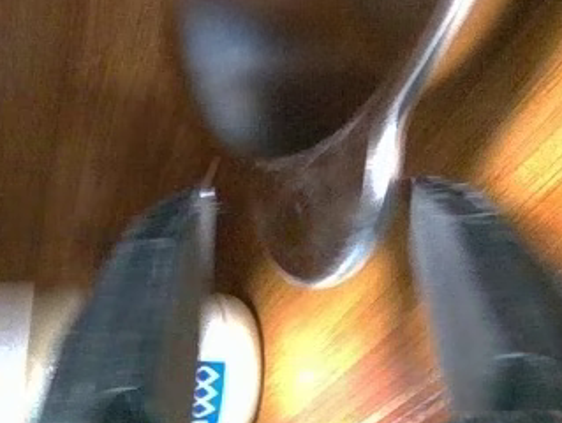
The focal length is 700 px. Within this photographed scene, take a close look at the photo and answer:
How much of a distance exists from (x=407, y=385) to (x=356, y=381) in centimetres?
2.9

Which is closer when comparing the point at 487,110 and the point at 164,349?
the point at 164,349

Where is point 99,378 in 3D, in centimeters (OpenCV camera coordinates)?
(-2.0, 1.9, 7.7)

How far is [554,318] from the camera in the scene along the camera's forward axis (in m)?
0.089

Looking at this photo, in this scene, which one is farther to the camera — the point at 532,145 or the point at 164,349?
the point at 532,145

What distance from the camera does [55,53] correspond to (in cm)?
30.1

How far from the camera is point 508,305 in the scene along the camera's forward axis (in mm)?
89

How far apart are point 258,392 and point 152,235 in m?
0.167

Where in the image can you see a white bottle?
(214,378)

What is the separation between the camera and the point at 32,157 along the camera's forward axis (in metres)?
0.352

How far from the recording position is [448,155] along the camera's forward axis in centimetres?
14.0

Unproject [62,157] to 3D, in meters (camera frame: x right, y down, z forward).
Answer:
(-0.114, -0.028, 0.354)

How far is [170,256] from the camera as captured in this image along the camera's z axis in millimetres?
98

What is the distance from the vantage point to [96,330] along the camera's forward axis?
0.276 ft

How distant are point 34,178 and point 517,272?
1.036ft

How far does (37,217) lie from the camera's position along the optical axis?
39.0cm
